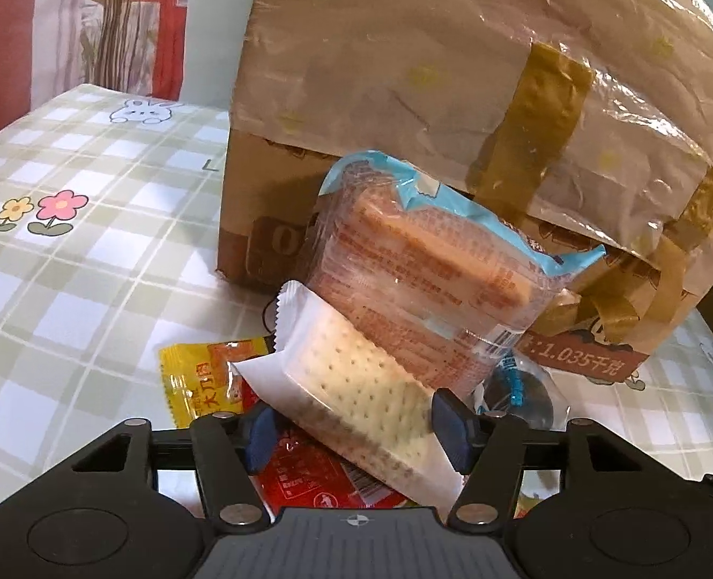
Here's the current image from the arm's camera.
range the blue-wrapped bread pack seen at x=409, y=272 to the spot at x=631, y=232 ... 123 mm.
range the cracker packet seen at x=360, y=395 to the red sachet seen at x=312, y=481 ... 47 mm.
range the spot at x=190, y=31 to the spot at x=364, y=254 ... 1050 mm.
range the spot at x=123, y=75 to the spot at x=419, y=491 ... 696 mm.
range the spot at x=222, y=42 to the spot at x=72, y=130 ... 809 mm.
